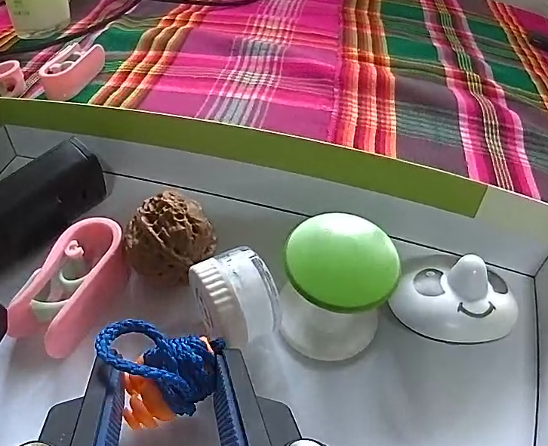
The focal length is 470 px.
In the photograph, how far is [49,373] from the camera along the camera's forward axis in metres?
0.13

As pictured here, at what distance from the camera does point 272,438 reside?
83 mm

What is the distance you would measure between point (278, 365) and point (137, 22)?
0.27m

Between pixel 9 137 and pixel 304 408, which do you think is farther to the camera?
pixel 9 137

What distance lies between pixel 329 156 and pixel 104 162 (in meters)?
0.09

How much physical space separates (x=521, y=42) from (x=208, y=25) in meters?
0.26

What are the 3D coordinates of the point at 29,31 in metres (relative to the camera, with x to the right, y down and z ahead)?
(-0.177, -0.150, 0.295)

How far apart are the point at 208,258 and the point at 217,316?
0.083 ft

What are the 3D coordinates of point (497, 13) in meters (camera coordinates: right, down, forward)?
(0.226, -0.198, 0.380)

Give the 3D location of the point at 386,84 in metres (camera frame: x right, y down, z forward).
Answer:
(0.066, -0.077, 0.249)

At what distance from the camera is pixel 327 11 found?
333 mm

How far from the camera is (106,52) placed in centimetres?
27.2

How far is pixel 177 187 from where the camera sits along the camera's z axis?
7.21 inches

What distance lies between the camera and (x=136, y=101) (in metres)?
0.23

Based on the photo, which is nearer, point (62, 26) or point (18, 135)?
point (18, 135)

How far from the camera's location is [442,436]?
123 millimetres

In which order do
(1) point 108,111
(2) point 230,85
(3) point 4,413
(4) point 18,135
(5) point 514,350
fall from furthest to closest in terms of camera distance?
(2) point 230,85 > (4) point 18,135 > (1) point 108,111 > (5) point 514,350 > (3) point 4,413

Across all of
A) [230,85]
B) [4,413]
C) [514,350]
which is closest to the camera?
[4,413]

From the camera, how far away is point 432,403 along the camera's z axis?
0.426 feet

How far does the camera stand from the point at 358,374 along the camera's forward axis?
0.446ft

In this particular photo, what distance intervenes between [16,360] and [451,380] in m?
0.14

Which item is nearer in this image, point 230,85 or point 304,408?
point 304,408

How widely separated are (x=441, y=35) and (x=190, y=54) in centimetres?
19.3
